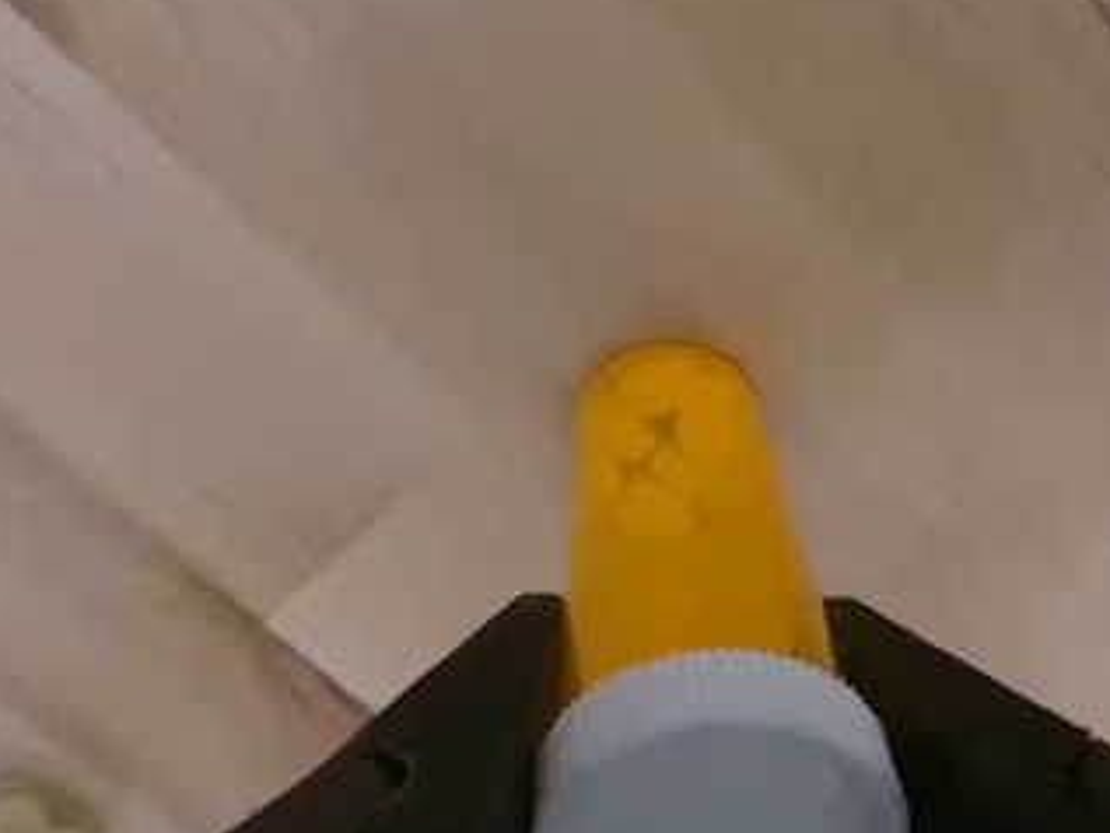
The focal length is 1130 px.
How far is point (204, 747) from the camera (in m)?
0.169
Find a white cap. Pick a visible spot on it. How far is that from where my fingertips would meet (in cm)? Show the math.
Where the fingertips would meet: at (700, 635), depth ≈ 10.9 cm
White cap: at (719, 792), depth ≈ 7.0 cm
Forward = object depth − fingertip depth = 7.0 − 10.9 = -3.9 cm
Right of the fingertips ≈ -0.3 cm
Down from the fingertips ≈ 0.3 cm
Distance = √(forward² + right² + down²) = √((-3.9)² + (-0.3)² + 0.3²) = 3.9 cm
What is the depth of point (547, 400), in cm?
12.9
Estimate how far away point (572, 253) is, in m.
0.120
